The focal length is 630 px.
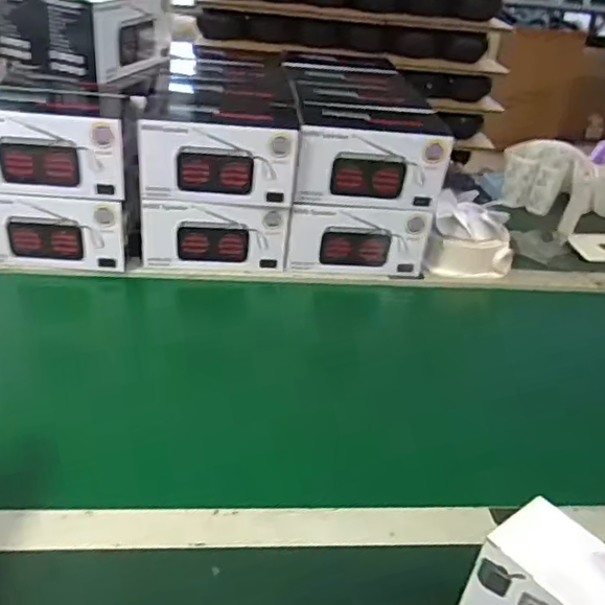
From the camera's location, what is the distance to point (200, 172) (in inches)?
30.94

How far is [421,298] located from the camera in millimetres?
986

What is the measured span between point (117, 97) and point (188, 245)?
227 mm

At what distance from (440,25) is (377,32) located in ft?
0.51

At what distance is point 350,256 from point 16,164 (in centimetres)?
44.0

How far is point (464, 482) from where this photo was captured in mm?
1095

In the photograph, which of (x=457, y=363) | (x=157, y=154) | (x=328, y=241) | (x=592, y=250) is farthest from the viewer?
(x=592, y=250)

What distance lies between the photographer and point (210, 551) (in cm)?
49.6

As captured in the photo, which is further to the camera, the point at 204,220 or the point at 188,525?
the point at 204,220

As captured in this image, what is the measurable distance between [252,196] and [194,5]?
0.97 m

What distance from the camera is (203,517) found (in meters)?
0.52

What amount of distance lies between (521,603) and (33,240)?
683 mm

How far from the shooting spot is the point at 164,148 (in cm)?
76.0

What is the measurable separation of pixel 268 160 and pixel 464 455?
24.48 inches

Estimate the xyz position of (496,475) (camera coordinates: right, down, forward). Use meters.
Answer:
(0.329, 0.295, 1.086)

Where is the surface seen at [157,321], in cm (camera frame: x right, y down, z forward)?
(-21.1, 2.8, 90.8)

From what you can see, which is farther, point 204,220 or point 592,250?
point 592,250

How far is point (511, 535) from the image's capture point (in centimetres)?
40.3

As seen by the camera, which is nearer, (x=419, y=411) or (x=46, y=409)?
(x=46, y=409)

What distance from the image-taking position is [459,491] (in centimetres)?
110.1

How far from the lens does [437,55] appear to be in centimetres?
167.5

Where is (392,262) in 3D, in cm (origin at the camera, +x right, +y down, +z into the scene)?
(12.3, -5.4, 88.1)

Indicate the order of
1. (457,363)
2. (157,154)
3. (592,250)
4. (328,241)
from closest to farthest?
(157,154), (328,241), (457,363), (592,250)
